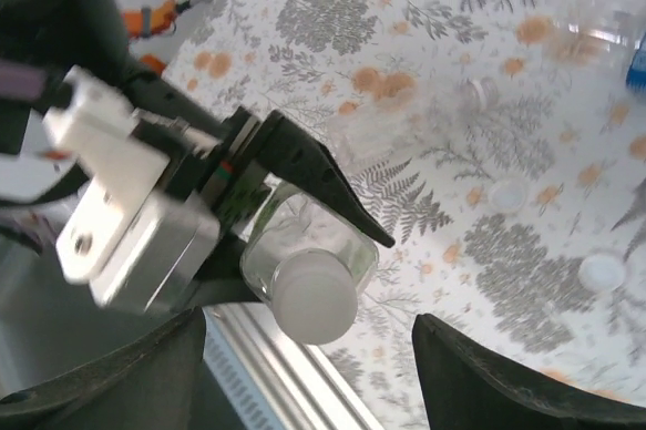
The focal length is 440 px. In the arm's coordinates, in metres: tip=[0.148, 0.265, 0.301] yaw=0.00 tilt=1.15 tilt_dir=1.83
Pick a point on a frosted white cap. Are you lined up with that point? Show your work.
Frosted white cap: pixel (315, 298)
Spot straight below the gripper: (328, 323)
Error right in the image ≈ -0.003 m
Error up in the image ≈ 0.008 m
Image right, in the arm's axes = (cos(yaw), sin(yaw)) = (cos(0.00), sin(0.00)) = (1.000, 0.000)
Image up, in the arm's axes = (-sin(yaw), cos(yaw)) = (0.000, 1.000)
Move = error right × image right + error up × image up = -0.003 × (1.000, 0.000) + 0.008 × (0.000, 1.000) = (-0.003, 0.008) m
Goal = tip + move = (0.148, 0.265) + (-0.003, 0.008) = (0.145, 0.273) m
Distance to move = √((-0.003)² + 0.008²) = 0.009 m
Lined up (within 0.02 m)? 0.009 < 0.02, so yes
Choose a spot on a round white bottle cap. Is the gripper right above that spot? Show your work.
Round white bottle cap: pixel (603, 270)
Spot straight below the gripper: (328, 323)
Error right in the image ≈ 0.107 m
Error up in the image ≈ 0.058 m
Image right, in the arm's axes = (cos(yaw), sin(yaw)) = (cos(0.00), sin(0.00)) = (1.000, 0.000)
Image up, in the arm's axes = (-sin(yaw), cos(yaw)) = (0.000, 1.000)
Move = error right × image right + error up × image up = 0.107 × (1.000, 0.000) + 0.058 × (0.000, 1.000) = (0.107, 0.058) m
Goal = tip + move = (0.148, 0.265) + (0.107, 0.058) = (0.255, 0.323) m
Distance to move = √(0.107² + 0.058²) = 0.122 m
Lined up (within 0.02 m)? 0.122 ≥ 0.02, so no
